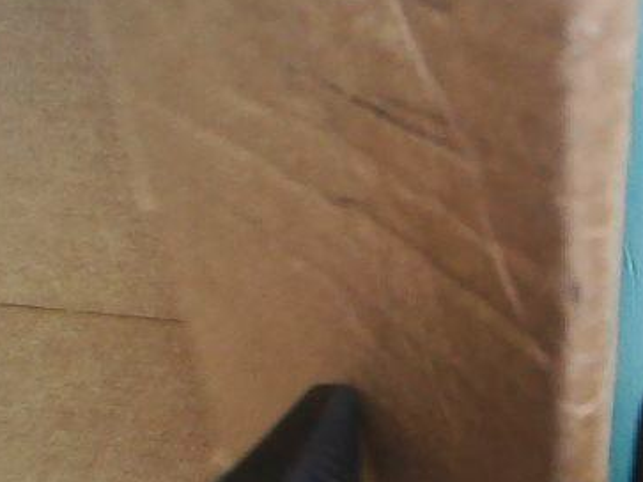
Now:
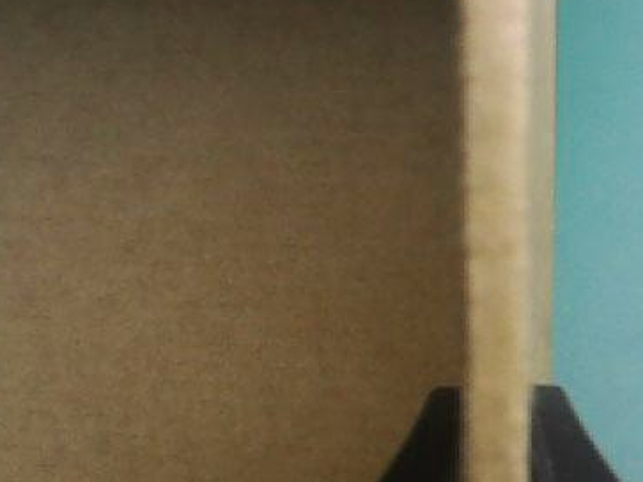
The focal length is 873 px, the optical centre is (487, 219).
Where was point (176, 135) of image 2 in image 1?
out of view
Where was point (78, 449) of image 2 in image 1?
out of view
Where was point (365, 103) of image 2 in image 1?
out of view
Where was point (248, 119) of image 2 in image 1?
out of view
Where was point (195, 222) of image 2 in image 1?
out of view
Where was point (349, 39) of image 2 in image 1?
out of view
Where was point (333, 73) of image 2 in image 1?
out of view
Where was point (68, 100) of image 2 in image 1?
out of view
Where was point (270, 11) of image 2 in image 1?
out of view
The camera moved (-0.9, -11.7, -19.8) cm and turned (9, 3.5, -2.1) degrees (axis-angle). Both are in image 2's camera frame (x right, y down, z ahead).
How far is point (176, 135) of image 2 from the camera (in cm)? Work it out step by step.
In image 1: out of view, so can't triangulate
Estimated depth: about 16.2 cm
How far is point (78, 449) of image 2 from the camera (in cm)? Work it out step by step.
In image 1: out of view, so can't triangulate
Estimated depth: about 16.9 cm
